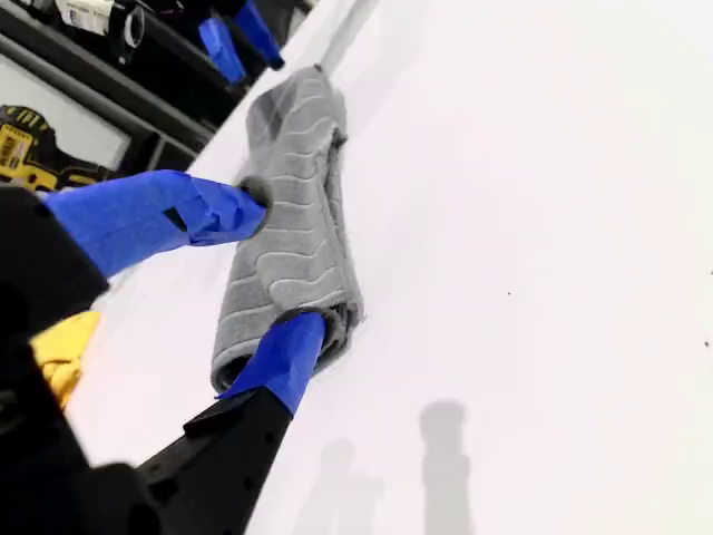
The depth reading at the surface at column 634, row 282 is 154 millimeters.
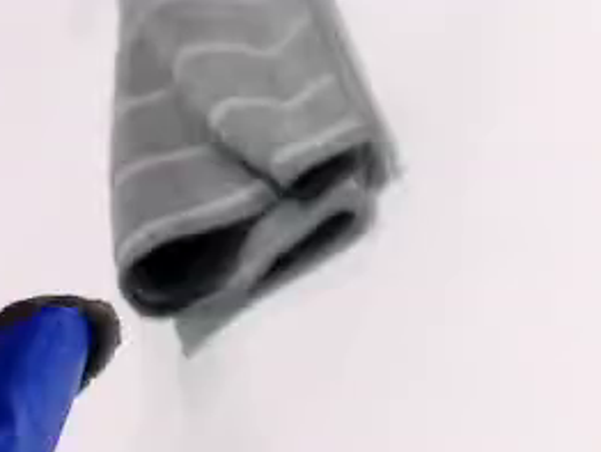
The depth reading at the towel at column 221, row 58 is 248 millimeters.
